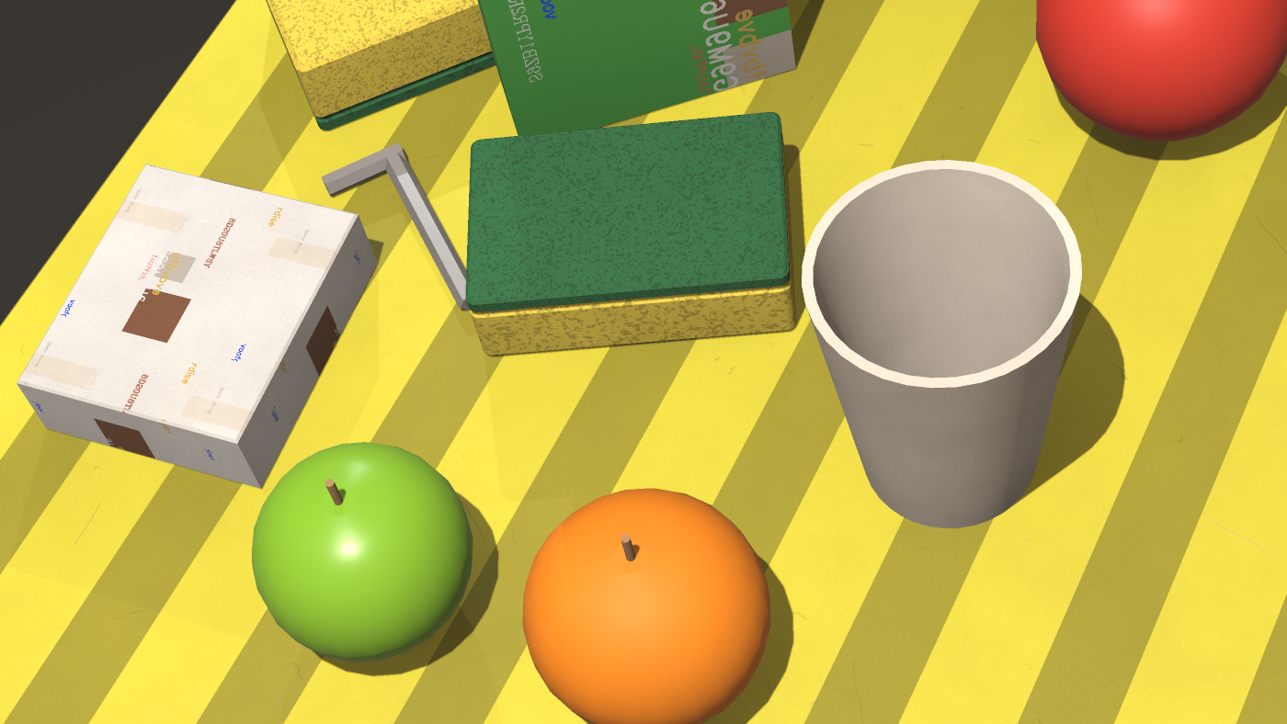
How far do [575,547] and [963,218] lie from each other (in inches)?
5.46

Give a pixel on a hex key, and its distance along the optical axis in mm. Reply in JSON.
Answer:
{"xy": [414, 206], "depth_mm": 759}

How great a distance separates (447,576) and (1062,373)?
0.632ft

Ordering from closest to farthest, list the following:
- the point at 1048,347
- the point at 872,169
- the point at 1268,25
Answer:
the point at 1048,347, the point at 1268,25, the point at 872,169

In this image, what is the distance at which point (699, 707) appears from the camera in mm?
621

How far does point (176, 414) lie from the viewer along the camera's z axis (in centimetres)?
70.0

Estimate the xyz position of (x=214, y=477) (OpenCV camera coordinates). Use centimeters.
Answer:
(-13.0, 3.5, 72.0)

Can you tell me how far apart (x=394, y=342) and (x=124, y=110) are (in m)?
1.060

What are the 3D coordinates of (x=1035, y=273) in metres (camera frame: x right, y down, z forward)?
(0.106, -0.024, 0.641)

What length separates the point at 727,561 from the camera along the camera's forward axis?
62.0 centimetres

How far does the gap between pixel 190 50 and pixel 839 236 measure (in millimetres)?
1209

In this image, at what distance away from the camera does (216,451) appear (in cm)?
70.3

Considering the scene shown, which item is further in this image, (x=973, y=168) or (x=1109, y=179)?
(x=1109, y=179)

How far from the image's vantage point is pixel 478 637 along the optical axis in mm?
678

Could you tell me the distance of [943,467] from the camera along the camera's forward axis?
0.639 m

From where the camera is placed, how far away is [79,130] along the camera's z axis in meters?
1.734

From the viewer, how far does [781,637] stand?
0.665m

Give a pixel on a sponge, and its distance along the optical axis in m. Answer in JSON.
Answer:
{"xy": [630, 234], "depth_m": 0.711}

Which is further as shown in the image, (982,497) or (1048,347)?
(982,497)
